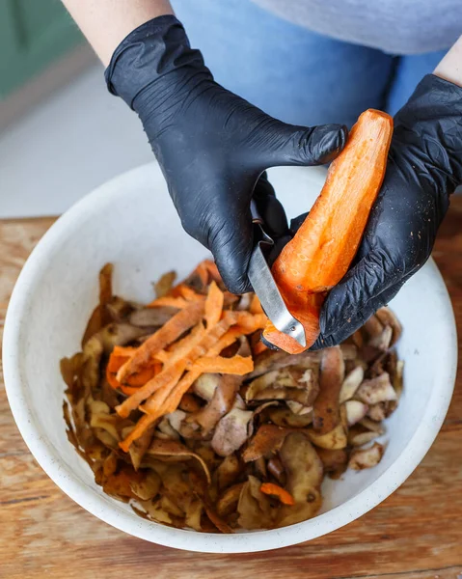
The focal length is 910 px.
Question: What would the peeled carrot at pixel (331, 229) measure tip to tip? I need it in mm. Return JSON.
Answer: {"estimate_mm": 170}

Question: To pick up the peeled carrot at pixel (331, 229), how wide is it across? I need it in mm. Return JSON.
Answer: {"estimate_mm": 38}

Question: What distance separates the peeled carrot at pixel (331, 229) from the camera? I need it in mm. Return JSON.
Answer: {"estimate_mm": 603}

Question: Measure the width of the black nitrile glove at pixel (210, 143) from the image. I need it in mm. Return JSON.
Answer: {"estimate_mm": 94}

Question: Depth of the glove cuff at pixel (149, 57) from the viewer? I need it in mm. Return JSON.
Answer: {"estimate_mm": 647}

